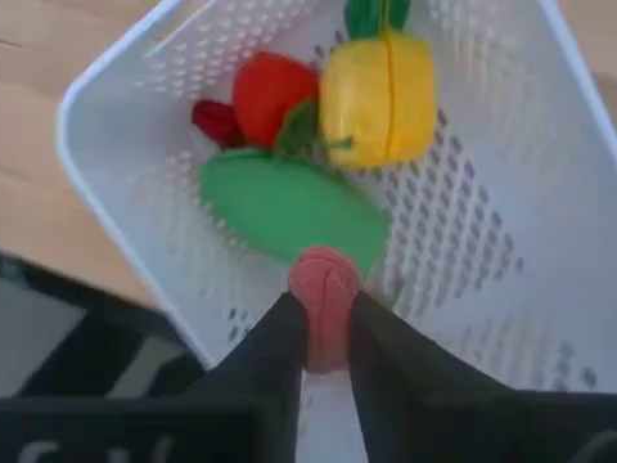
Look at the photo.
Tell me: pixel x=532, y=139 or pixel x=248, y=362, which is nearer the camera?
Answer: Pixel x=248, y=362.
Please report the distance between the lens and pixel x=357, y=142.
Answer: About 0.160 meters.
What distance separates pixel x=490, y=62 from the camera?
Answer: About 0.145 meters.
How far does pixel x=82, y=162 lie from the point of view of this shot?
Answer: About 0.139 meters.
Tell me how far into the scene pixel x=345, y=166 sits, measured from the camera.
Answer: About 0.193 meters.
